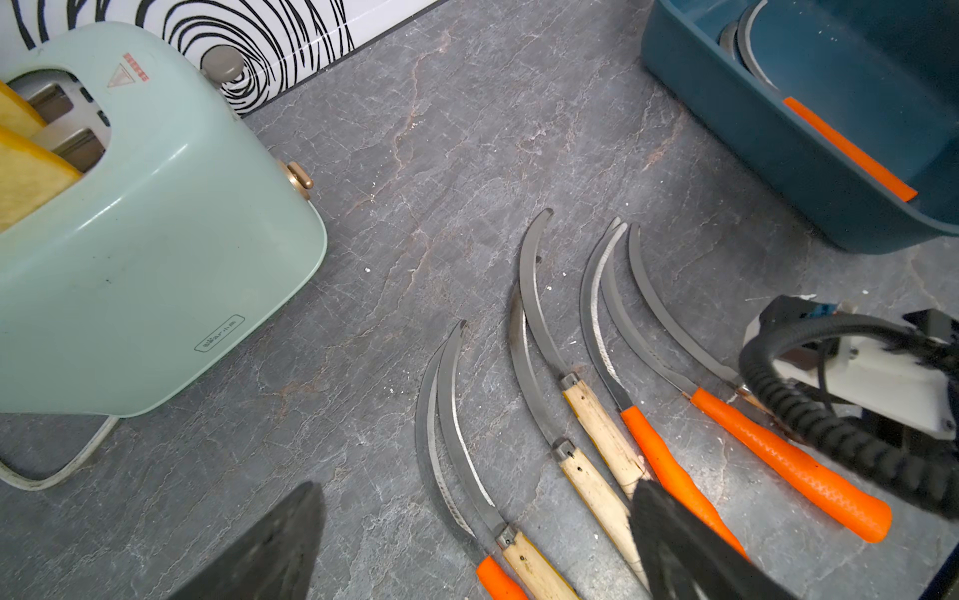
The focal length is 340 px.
- If a person looks straight into the lens, is the wood-handled sickle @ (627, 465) on their left side relative to the mint-green toaster? Format: JSON
- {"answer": "yes"}
- Would the mint-green toaster mostly fit inside a crop of the image's right half? Format: JSON
- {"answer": "no"}
- Which sideways direction, right or left, would bring the gripper nearer to the wood-handled sickle as the camera sees it? Format: JSON
- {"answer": "right"}
